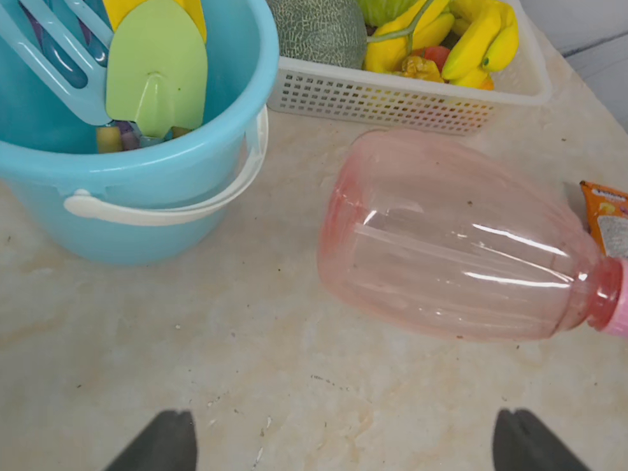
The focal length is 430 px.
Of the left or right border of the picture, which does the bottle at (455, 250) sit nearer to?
Right

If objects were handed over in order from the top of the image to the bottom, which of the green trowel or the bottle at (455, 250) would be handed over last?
The bottle

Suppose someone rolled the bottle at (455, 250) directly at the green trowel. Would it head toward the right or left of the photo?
Left

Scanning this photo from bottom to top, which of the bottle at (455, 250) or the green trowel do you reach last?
The green trowel

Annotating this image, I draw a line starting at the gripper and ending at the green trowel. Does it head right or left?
Left

